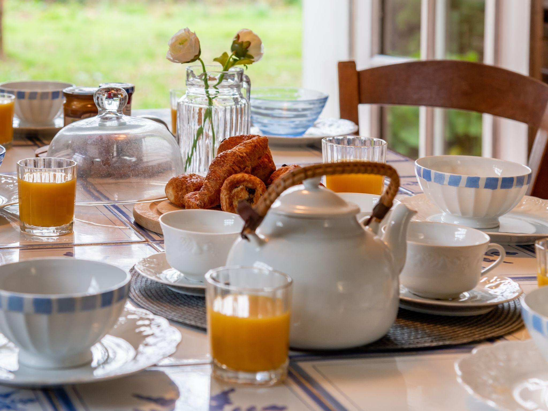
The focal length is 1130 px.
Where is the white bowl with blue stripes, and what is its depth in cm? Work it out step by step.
Pixel: (472, 187)
Edge pixels: (418, 179), (524, 194)
Span in pixels = sqrt((524 - 418)^2 + (194 - 179)^2) = 107 px
Real span: about 13.1 cm
Distance from the camera = focal length * real span / span in pixels = 1130 * 13.1 / 107 = 138.3 cm
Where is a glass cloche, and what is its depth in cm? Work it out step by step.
Pixel: (118, 153)
Edge pixels: (61, 129), (181, 173)
Span in pixels = sqrt((181 - 61)^2 + (173 - 129)^2) = 128 px
Real span: about 18.0 cm
Distance from the camera = focal length * real span / span in pixels = 1130 * 18.0 / 128 = 158.9 cm
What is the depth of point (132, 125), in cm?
163.3
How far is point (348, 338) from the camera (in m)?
1.021
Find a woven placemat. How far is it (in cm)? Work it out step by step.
Pixel: (395, 337)
Edge pixels: (129, 296), (518, 328)
Span in pixels = sqrt((518 - 129)^2 + (328 - 296)^2) = 390 px
Real span: about 38.2 cm
Distance from the camera = focal length * real span / span in pixels = 1130 * 38.2 / 390 = 110.7 cm
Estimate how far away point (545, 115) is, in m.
1.902
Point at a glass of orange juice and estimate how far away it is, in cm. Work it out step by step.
Pixel: (248, 324)
Edge pixels: (244, 267), (255, 384)
Span in pixels = sqrt((255 - 244)^2 + (384 - 267)^2) = 118 px
Real span: about 10.0 cm
Distance from the camera = focal length * real span / span in pixels = 1130 * 10.0 / 118 = 95.8 cm
